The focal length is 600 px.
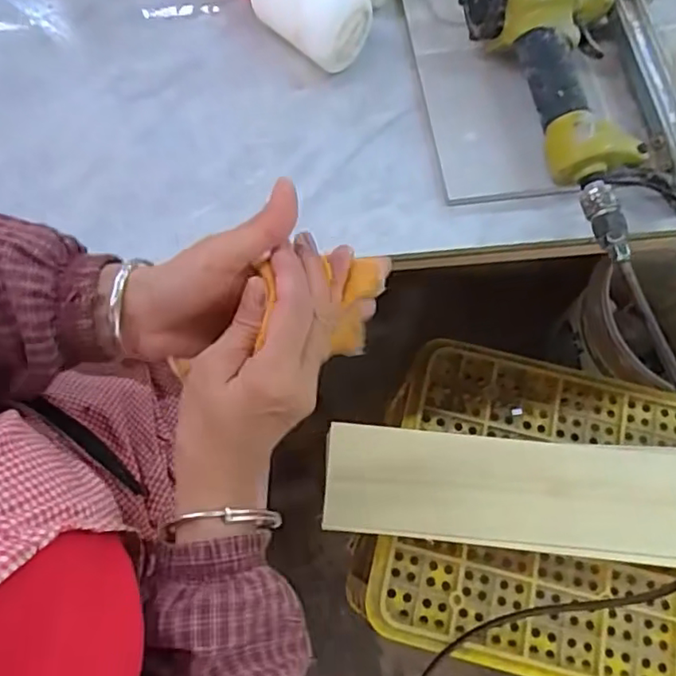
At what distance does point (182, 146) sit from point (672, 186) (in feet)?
1.280

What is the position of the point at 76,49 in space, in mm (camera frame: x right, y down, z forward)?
(-238, -262, 534)

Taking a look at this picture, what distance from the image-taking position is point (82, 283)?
328 millimetres

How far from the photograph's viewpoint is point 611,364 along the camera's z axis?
94.8cm

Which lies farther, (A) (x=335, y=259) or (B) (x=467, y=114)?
(B) (x=467, y=114)

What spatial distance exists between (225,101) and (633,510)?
645 millimetres

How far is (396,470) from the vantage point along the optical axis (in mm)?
730

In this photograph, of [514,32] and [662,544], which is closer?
[514,32]

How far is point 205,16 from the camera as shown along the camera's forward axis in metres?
0.547

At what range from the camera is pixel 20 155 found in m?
0.484

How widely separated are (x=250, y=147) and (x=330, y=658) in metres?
0.862

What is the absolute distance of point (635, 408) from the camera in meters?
0.856

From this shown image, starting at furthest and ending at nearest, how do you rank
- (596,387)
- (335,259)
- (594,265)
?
1. (594,265)
2. (596,387)
3. (335,259)

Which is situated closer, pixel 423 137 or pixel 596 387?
pixel 423 137

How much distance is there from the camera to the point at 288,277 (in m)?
0.314

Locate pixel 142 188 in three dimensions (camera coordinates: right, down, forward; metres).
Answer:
(-0.160, -0.122, 0.482)

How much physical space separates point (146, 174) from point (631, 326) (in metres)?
0.932

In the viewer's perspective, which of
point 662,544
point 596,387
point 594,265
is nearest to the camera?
point 662,544

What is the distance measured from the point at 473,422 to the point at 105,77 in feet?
1.997

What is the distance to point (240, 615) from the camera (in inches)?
11.17

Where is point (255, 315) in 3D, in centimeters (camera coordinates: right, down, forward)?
(-4.4, -1.2, 31.5)

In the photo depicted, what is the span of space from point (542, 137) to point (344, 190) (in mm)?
164

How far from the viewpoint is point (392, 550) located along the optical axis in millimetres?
771
